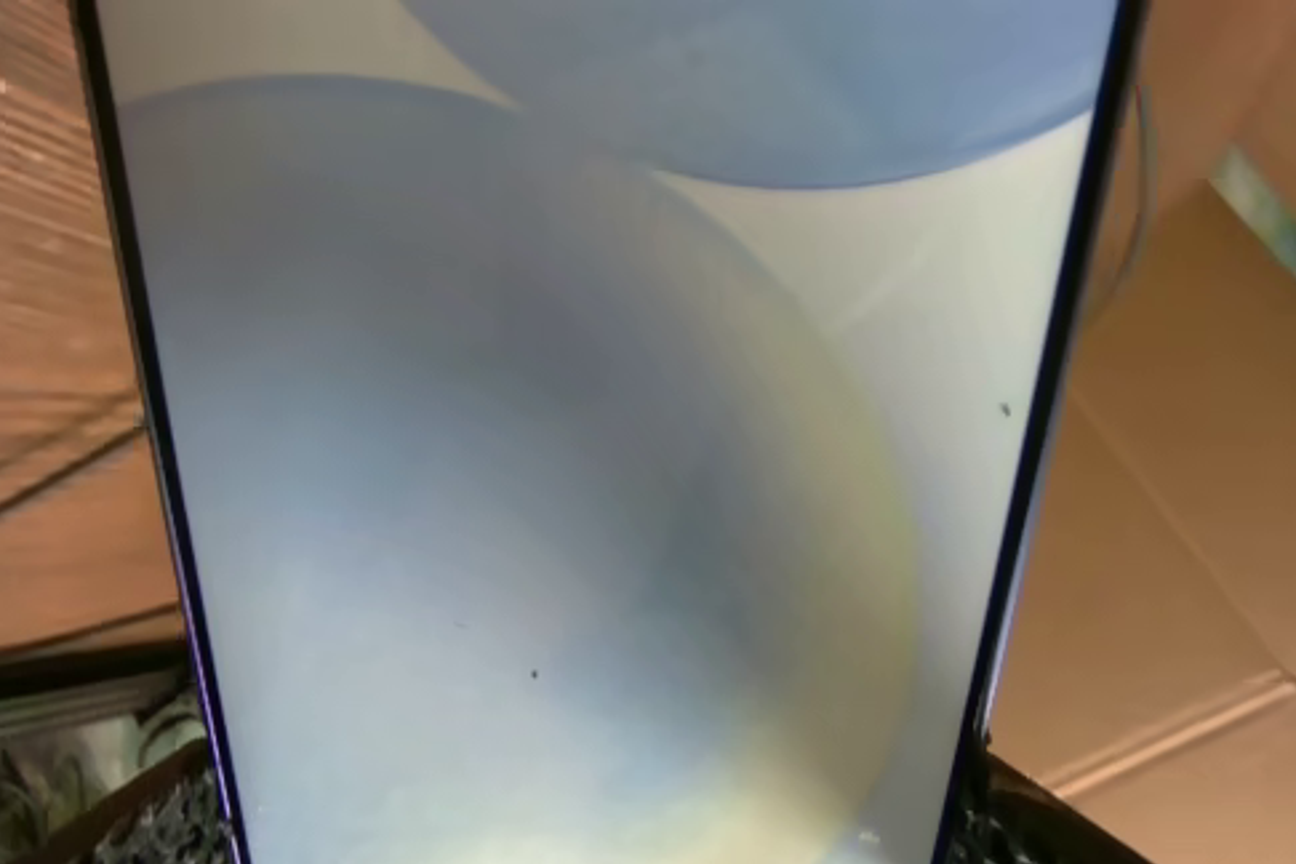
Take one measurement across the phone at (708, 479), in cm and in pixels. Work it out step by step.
Physical size ≈ 7.6 cm
Endpoints: (161, 479), (1036, 479)
Apparent size = 1036 − 161 = 875 px
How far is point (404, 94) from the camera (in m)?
0.06
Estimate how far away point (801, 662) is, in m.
0.08
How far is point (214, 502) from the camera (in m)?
0.07
